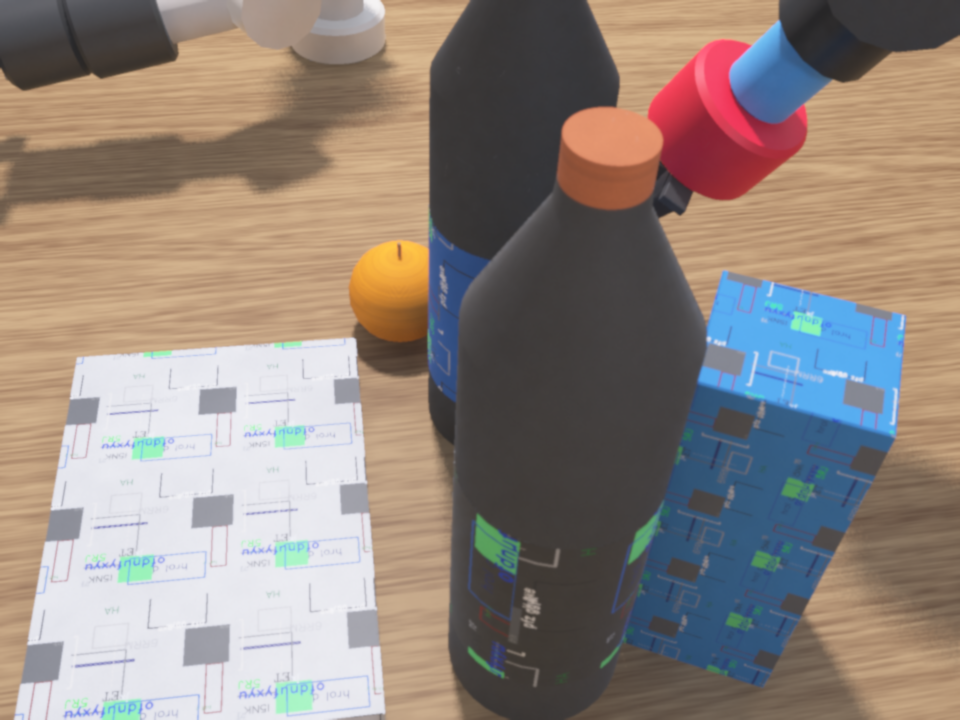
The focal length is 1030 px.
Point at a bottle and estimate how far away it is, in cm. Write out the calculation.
Location: (567, 426)
Opposite edges: (456, 409), (687, 417)
Size in pixels = √((687 - 456)² + (417 - 409)²) = 231 px
Real size ≈ 8.3 cm
Distance = focal length · real size / size in pixels = 1030 · 8.3 / 231 = 37.0 cm
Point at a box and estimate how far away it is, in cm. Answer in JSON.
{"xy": [767, 472], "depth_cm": 40.9}
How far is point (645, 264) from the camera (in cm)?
32.2
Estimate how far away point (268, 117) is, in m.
0.847
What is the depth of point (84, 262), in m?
0.718
